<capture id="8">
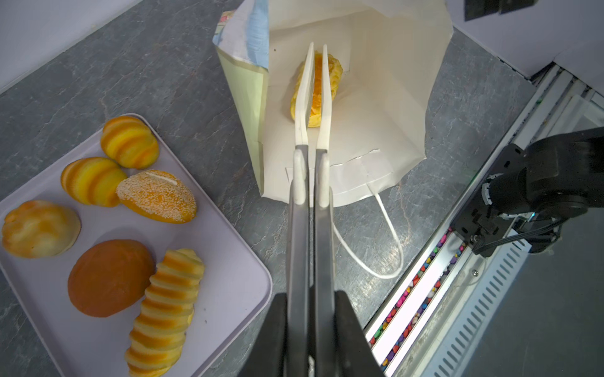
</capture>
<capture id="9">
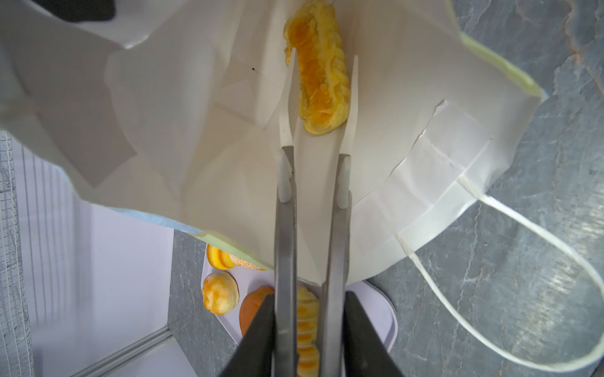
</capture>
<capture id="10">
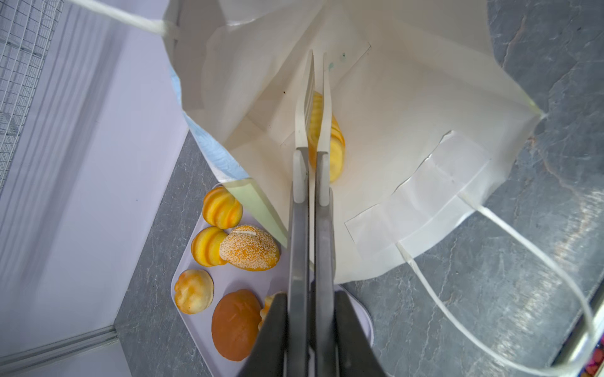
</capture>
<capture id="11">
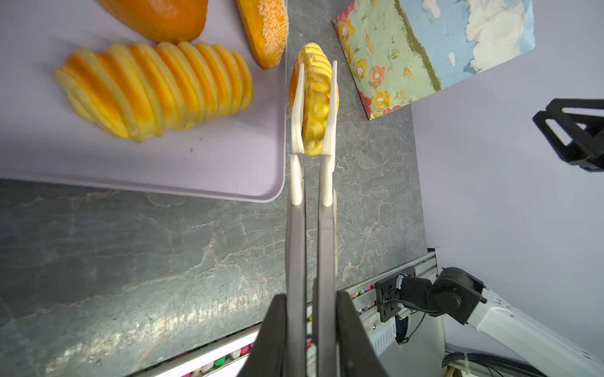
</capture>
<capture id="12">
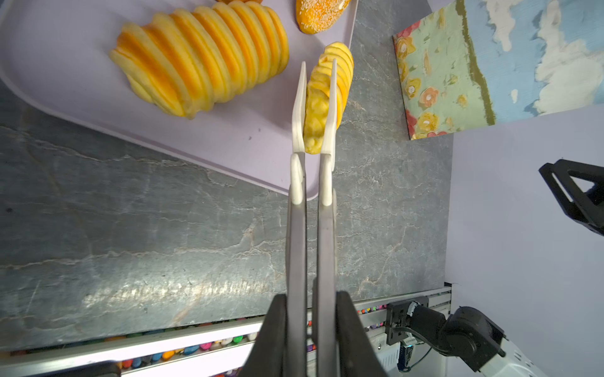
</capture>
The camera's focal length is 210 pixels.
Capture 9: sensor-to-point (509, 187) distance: 0.182 m
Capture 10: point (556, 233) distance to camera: 0.199 m
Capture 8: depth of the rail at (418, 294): 0.327 m
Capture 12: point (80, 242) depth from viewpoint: 0.145 m
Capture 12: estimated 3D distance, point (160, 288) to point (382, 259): 0.355 m
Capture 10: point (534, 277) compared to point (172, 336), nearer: Point (534, 277)
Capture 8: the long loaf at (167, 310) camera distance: 0.270 m
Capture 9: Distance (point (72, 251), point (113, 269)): 0.100 m
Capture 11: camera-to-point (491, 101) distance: 0.641 m
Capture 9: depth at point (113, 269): 0.549 m
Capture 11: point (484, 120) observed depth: 0.650 m
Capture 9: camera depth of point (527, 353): 0.182 m
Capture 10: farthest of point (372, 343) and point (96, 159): Point (96, 159)
